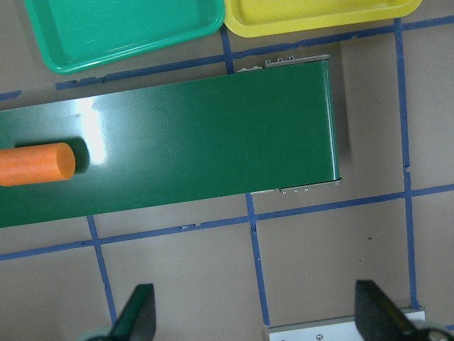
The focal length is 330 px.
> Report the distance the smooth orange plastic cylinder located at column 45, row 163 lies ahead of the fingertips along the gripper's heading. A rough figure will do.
9 in or so.
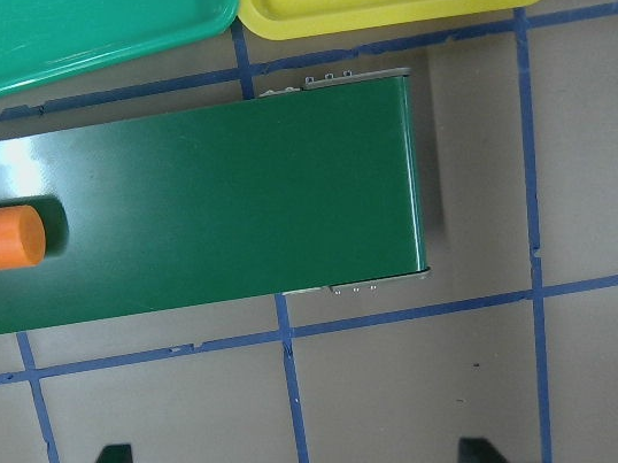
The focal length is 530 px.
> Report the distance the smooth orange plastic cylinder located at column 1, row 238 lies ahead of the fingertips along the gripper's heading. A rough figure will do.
9 in or so.
